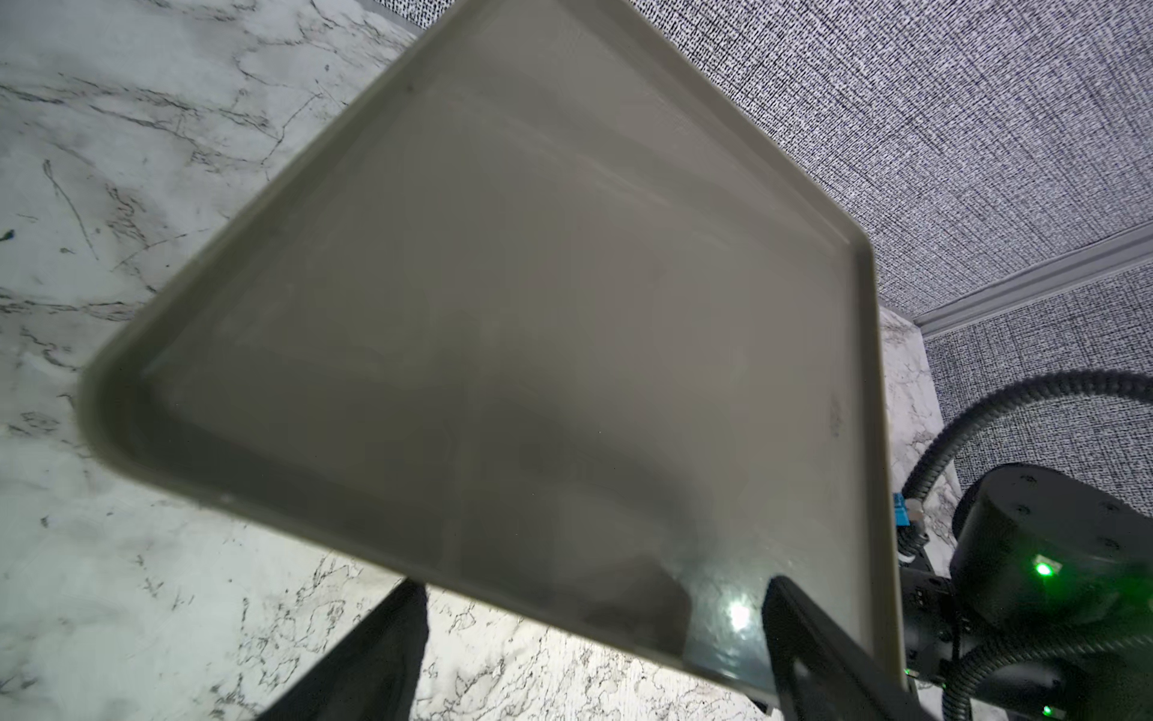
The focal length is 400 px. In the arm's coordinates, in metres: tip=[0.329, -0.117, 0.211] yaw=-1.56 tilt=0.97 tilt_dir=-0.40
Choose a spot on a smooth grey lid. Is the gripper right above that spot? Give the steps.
Smooth grey lid: at (514, 358)
Where the gripper would land: (580, 591)
Gap right in the image ≈ -0.021 m
Gap up in the image ≈ 0.052 m
Image right, in the arm's axes = (cos(yaw), sin(yaw)) = (cos(-1.56), sin(-1.56)) = (0.011, -1.000)
Image up, in the arm's axes = (-sin(yaw), cos(yaw)) = (1.000, 0.011)
Move = gap right × image right + gap up × image up = -0.021 × (0.011, -1.000) + 0.052 × (1.000, 0.011) = (0.052, 0.022) m
Target = tip + move = (0.329, -0.117) + (0.052, 0.022) = (0.381, -0.095) m
Length of the move = √(0.052² + 0.022²) = 0.056 m
Lined up (within 0.02 m)? 0.056 ≥ 0.02, so no
